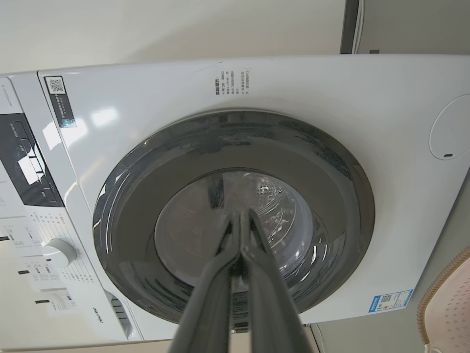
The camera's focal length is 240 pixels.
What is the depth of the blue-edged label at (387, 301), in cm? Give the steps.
True span ≈ 9.8 cm
Edge pixels: (370, 305), (409, 297)
Span in the image = √((409 - 370)² + (305 - 297)²) = 40 px
Depth = focal length × true span / span in the image = 240 × 9.8 / 40 = 58.8 cm
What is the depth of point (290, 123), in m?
0.31
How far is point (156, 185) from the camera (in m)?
0.34
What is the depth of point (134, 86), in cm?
30.5
